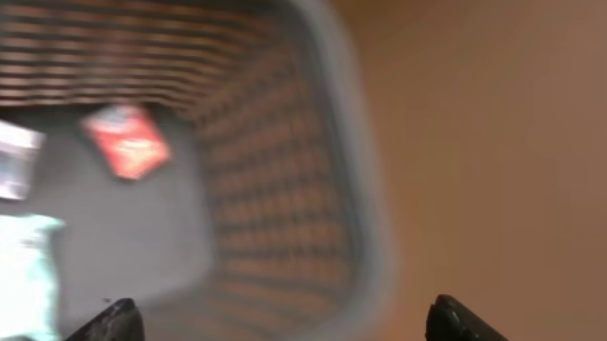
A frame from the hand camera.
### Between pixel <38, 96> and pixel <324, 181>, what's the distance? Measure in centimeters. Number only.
29.6

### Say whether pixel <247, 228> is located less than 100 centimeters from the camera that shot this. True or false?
True

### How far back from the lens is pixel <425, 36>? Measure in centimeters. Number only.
67.1

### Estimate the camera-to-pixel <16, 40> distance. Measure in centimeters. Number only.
31.3

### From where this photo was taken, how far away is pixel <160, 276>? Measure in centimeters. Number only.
48.7

